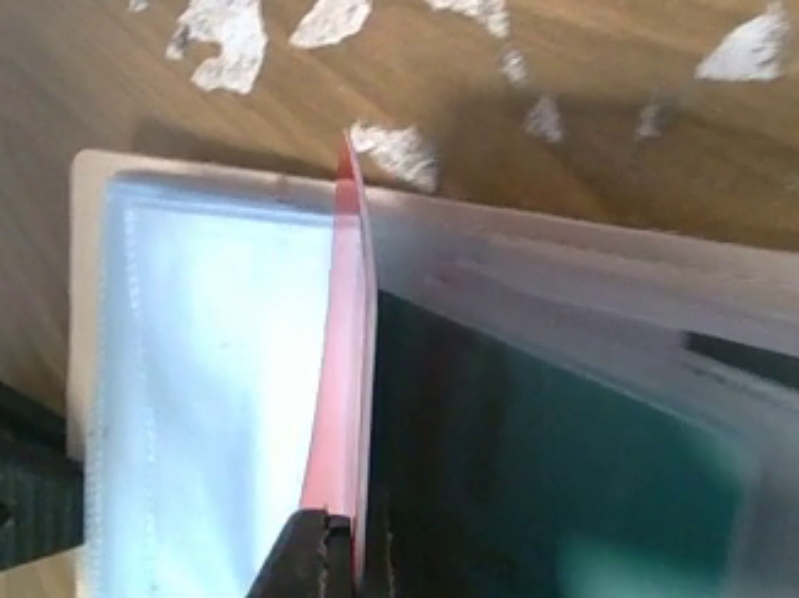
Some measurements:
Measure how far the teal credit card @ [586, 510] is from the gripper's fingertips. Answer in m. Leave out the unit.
0.023

